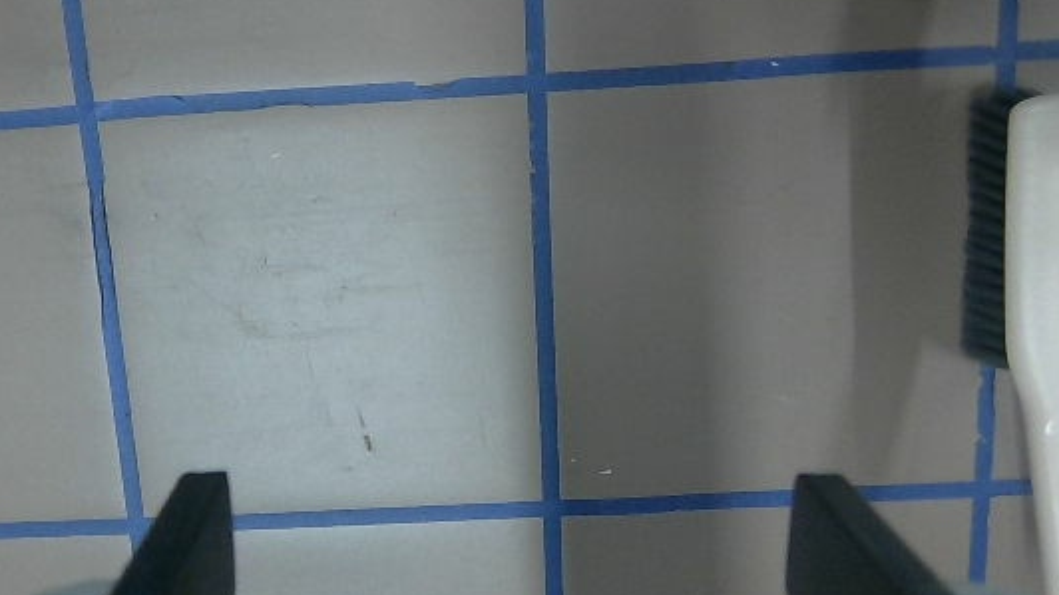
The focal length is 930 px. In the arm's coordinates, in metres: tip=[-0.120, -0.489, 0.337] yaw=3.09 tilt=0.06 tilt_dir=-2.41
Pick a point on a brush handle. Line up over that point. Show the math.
Brush handle: pixel (1036, 132)
Where the gripper would land: (454, 236)
Gap right in the picture ~ 0.268 m
Gap up in the picture ~ 0.053 m
Picture right, in the arm's axes = (cos(yaw), sin(yaw)) = (cos(3.09), sin(3.09)) = (-0.999, 0.052)
Picture up, in the arm's axes = (-sin(yaw), cos(yaw)) = (-0.052, -0.999)
Move = gap right * picture right + gap up * picture up = 0.268 * (-0.999, 0.052) + 0.053 * (-0.052, -0.999) = (-0.270, -0.039) m
Target = tip + move = (-0.120, -0.489) + (-0.270, -0.039) = (-0.390, -0.528) m
Distance to move = sqrt((-0.270)**2 + (-0.039)**2) = 0.273 m
Already lined up (within 0.02 m)? 0.273 >= 0.02, so no
